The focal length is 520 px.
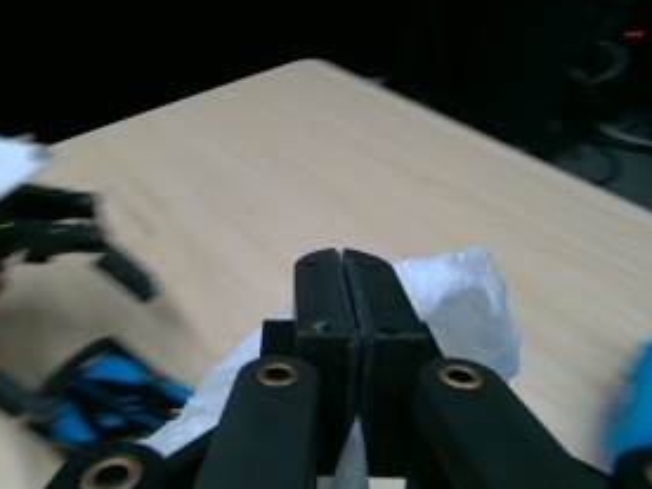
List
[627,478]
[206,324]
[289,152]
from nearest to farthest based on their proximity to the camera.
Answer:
[627,478] → [206,324] → [289,152]

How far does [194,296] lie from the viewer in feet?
1.188

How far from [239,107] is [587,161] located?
1.365m

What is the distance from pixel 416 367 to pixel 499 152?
0.475 meters

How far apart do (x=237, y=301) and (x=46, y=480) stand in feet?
0.515

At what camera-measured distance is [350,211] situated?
43.8 centimetres

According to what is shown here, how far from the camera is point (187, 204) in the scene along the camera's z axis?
44.1 centimetres

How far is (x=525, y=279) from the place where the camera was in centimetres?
38.2

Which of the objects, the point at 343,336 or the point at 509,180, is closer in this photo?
the point at 343,336

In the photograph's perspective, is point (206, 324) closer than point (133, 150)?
Yes

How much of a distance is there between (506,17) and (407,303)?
1302 millimetres

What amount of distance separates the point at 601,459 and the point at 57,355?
12.85 inches

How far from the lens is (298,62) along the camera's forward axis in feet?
2.199

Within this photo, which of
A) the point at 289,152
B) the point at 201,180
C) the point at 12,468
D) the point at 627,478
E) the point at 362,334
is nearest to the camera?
the point at 627,478

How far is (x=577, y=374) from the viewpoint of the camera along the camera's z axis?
12.73 inches

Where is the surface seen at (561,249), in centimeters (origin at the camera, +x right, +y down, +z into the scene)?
(17.9, 0.4, 40.8)

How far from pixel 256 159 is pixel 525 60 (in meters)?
0.965

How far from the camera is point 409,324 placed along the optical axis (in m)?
0.076

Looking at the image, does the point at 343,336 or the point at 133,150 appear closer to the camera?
the point at 343,336

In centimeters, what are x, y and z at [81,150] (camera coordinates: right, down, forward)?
(-24.9, -9.6, 50.6)

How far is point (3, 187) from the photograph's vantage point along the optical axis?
0.215m

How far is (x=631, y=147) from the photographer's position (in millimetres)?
1639

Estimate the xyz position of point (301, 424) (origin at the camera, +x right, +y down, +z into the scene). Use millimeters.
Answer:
(-3, 21, 59)
